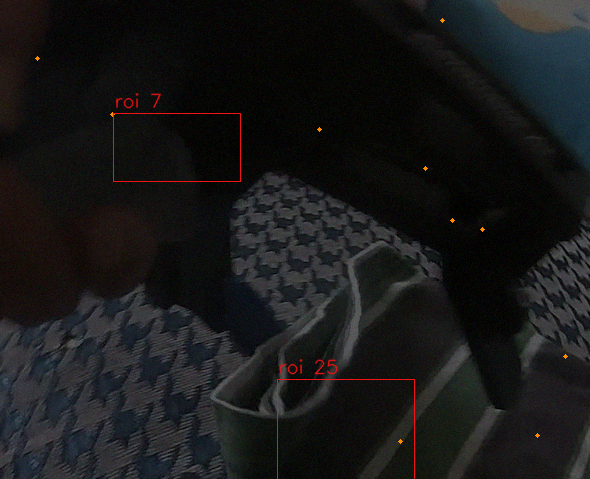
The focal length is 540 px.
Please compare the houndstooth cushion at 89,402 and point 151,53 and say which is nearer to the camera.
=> Point 151,53.
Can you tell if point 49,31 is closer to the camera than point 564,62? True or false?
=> True.
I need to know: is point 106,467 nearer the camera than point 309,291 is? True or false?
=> True.
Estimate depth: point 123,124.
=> 11.9 cm.
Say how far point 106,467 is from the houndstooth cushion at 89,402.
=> 3.5 cm.
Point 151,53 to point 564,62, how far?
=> 52.1 cm.
